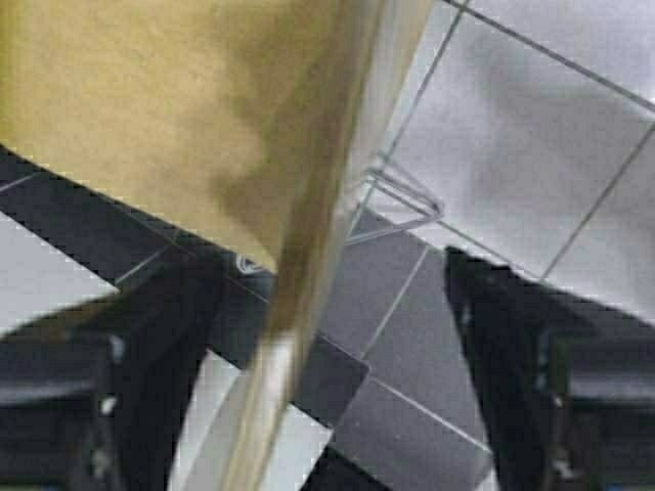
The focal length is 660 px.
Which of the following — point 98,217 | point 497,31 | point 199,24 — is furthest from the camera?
point 98,217

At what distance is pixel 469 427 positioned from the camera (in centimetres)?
108.1

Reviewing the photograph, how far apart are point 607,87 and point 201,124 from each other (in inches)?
20.22

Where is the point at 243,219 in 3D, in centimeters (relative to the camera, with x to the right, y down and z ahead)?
(-11.0, -1.0, 62.4)

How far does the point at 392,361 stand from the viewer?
109.2cm

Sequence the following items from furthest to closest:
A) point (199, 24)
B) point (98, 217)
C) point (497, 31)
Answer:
point (98, 217) > point (497, 31) > point (199, 24)

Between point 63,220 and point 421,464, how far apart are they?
0.738 metres

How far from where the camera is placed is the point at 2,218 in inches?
41.70

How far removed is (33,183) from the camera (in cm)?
114.9

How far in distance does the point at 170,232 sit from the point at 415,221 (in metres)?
0.446

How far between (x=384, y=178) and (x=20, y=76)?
0.520 m

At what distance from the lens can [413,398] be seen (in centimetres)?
110.1

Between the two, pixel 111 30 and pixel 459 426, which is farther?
pixel 459 426

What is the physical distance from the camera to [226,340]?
1.055 meters

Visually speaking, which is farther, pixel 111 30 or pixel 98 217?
pixel 98 217

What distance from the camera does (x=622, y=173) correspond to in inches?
33.58

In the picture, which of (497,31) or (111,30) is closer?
(111,30)

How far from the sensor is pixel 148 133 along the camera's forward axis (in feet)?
1.977

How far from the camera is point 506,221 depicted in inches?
37.15

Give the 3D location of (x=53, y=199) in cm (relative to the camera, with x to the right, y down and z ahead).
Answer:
(-52.6, -5.2, 113.8)

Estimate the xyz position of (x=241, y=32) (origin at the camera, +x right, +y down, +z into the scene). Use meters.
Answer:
(-0.098, -0.163, 0.545)

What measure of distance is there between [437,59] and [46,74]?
494 mm

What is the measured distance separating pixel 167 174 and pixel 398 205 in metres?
0.442
